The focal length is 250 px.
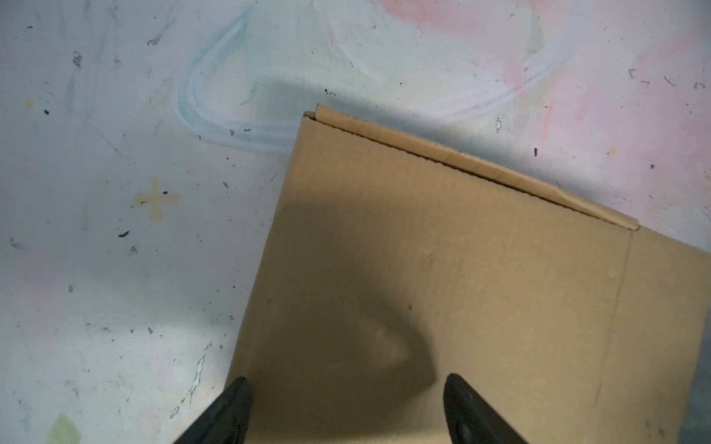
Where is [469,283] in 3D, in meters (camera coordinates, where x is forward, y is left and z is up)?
(0.109, -0.054, -0.017)

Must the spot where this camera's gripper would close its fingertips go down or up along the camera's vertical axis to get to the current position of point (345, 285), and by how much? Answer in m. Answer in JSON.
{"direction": "up", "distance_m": 0.034}

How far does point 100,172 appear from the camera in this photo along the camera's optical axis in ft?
0.470

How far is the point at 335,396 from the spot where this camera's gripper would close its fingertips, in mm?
8

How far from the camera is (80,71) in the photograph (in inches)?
5.66

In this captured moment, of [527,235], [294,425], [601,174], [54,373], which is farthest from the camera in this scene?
[601,174]

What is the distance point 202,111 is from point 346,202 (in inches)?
4.45

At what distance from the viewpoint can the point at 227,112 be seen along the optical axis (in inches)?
5.93

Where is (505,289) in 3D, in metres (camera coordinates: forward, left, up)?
(0.111, -0.071, -0.020)

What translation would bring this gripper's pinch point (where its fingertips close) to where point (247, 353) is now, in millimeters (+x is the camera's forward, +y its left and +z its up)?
(3, 38, 11)

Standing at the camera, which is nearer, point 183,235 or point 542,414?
point 542,414

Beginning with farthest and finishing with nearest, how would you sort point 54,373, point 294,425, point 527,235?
1. point 54,373
2. point 527,235
3. point 294,425

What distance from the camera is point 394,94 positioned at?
16.0 centimetres

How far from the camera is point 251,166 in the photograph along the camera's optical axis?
0.495 ft

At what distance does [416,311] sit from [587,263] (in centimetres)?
8.7

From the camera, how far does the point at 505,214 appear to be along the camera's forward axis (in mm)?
114

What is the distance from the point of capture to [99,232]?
142mm

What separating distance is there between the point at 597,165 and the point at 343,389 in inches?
8.56

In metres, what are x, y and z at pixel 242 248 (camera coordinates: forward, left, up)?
(0.149, 0.062, -0.003)

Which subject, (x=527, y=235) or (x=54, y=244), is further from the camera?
(x=54, y=244)

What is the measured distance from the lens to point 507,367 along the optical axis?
109 millimetres

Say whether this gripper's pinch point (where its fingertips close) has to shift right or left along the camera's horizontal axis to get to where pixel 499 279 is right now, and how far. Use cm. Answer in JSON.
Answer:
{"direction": "right", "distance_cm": 6.9}

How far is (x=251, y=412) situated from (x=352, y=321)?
0.158 ft

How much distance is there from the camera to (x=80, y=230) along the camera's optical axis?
141 mm

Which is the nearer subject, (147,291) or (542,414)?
(542,414)

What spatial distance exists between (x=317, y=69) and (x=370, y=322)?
0.145 m

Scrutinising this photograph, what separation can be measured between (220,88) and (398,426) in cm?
19.0
